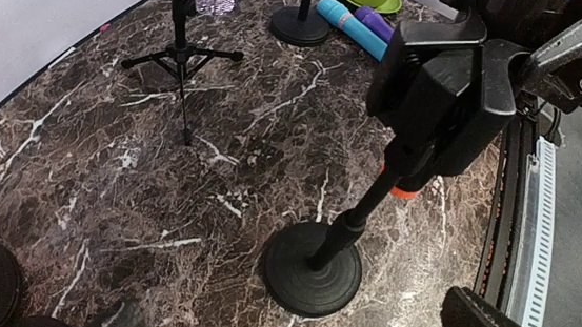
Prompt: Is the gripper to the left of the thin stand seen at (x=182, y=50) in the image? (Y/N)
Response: N.

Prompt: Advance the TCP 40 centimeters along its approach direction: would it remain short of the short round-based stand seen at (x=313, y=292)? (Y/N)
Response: N.

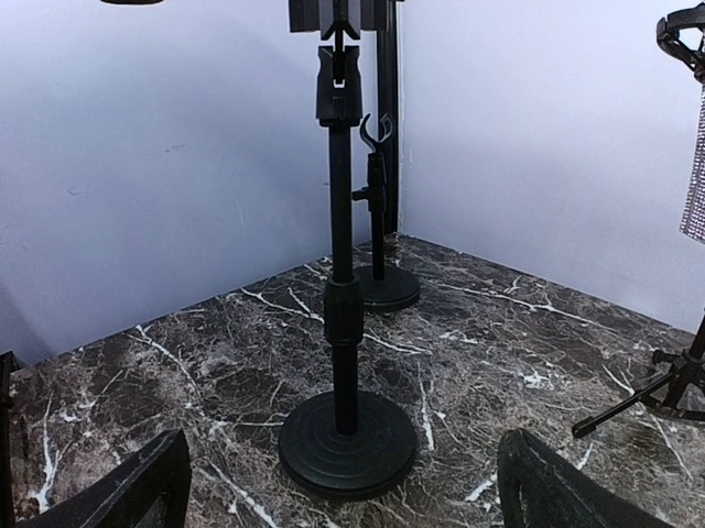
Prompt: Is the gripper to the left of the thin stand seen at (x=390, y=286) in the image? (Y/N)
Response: Y.

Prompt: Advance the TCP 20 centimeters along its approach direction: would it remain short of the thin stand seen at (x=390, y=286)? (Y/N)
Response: Y.

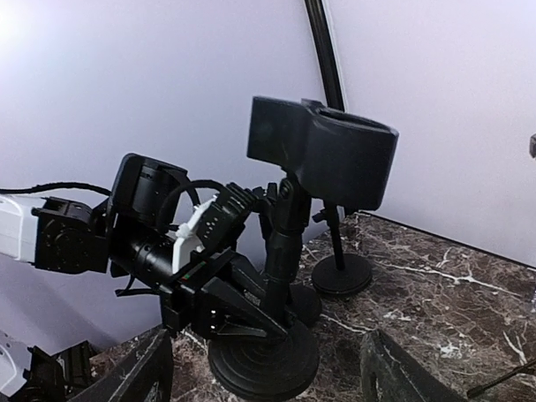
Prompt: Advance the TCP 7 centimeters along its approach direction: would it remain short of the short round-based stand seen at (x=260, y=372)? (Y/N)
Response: Y.

